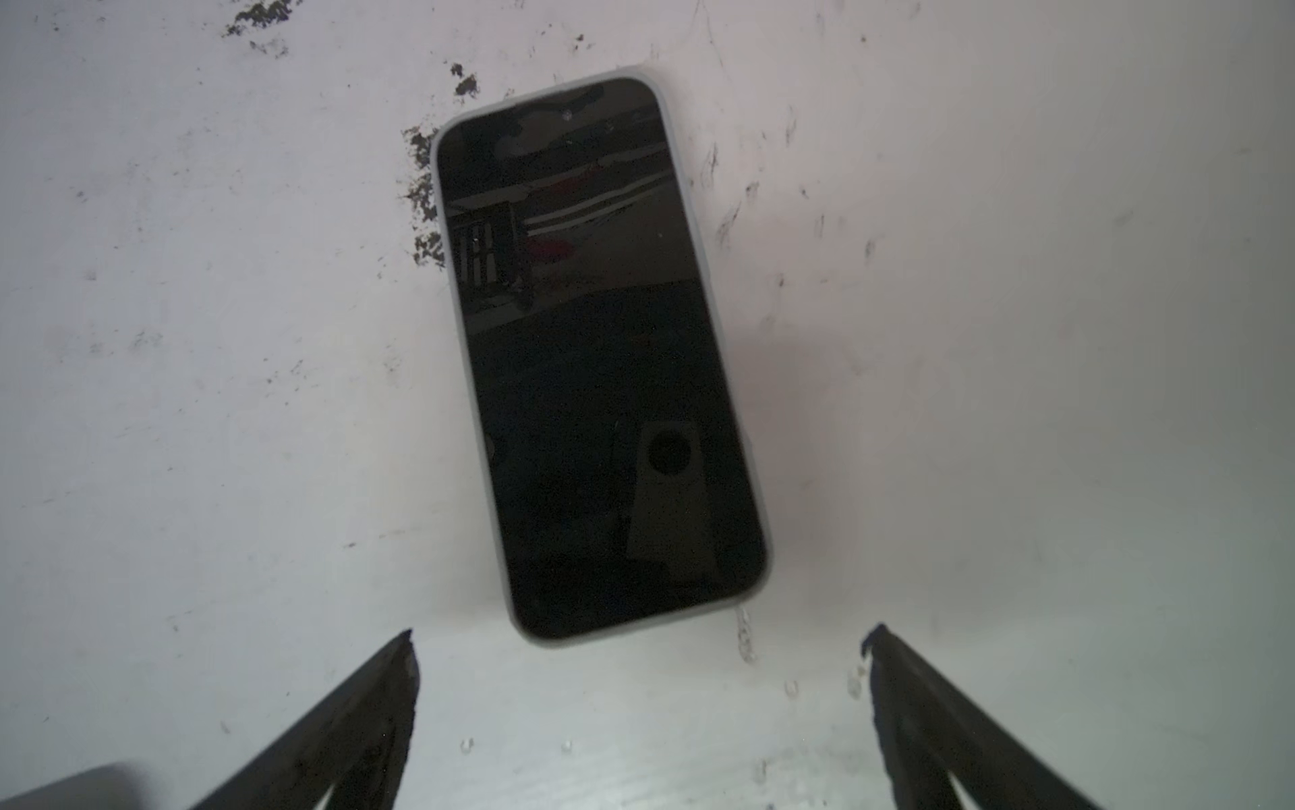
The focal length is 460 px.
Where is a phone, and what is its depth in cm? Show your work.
Location: (614, 451)
Endpoints: (530, 97), (648, 618)
Size in pixels = √((648 − 530)² + (618 − 97)²) = 534 px
Actual size ≈ 14.9 cm
Depth = focal length × actual size / size in pixels = 460 × 14.9 / 534 = 12.8 cm
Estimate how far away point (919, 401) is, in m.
0.135
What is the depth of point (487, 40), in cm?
15.7
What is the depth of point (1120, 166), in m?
0.142
